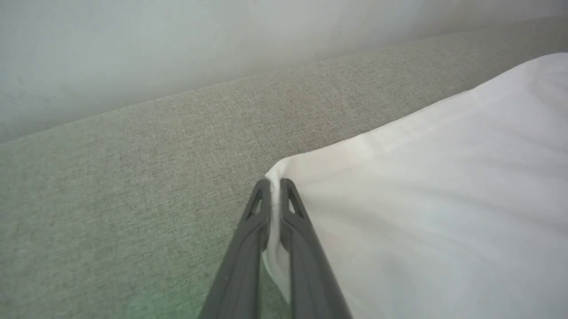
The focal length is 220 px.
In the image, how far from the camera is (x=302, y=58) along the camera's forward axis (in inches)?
11.45

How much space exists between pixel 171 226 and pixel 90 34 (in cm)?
19.6

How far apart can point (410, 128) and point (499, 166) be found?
70 millimetres

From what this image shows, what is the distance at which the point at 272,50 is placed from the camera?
0.263m

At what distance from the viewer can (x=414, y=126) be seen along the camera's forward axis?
0.163 meters

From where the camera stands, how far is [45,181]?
116 millimetres

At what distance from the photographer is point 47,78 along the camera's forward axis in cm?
20.4

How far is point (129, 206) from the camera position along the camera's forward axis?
0.108 metres

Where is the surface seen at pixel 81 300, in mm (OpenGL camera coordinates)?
(-87, -64, -89)

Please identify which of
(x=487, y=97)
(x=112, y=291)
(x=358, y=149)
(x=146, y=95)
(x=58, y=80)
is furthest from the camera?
(x=146, y=95)

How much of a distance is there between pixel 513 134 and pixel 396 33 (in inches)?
8.22

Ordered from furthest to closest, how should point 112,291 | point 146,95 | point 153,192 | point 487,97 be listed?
point 146,95
point 487,97
point 153,192
point 112,291

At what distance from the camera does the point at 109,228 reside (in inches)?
4.03

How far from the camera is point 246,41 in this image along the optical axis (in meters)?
0.241

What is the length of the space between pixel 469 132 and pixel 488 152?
0.78 inches

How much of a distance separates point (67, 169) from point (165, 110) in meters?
0.063

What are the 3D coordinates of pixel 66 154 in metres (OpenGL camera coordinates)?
(-0.127, -0.001, -0.123)

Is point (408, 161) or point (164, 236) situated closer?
point (164, 236)

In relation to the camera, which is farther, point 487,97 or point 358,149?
point 487,97

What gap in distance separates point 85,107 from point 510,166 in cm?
42.0

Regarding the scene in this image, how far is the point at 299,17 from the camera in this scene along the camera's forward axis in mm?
233

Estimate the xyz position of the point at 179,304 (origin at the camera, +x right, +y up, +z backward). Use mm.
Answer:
(-45, -66, -93)
